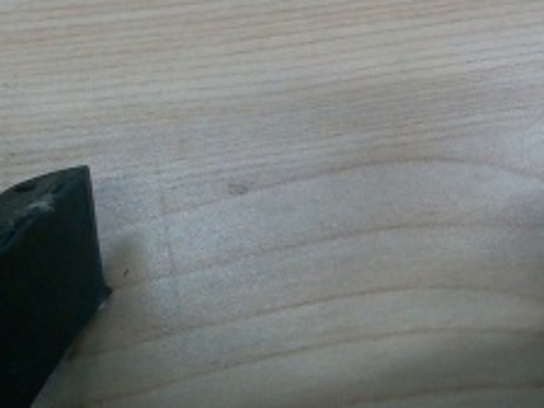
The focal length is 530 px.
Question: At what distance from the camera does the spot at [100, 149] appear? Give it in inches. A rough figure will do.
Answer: About 5in.

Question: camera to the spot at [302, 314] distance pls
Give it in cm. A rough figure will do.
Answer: About 11cm.

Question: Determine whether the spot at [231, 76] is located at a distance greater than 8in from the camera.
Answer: No.

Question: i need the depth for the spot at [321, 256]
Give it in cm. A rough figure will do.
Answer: About 11cm.

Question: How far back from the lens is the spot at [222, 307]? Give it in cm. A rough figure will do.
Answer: About 11cm.

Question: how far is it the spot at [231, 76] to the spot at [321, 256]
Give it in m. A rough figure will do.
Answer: About 0.05m.

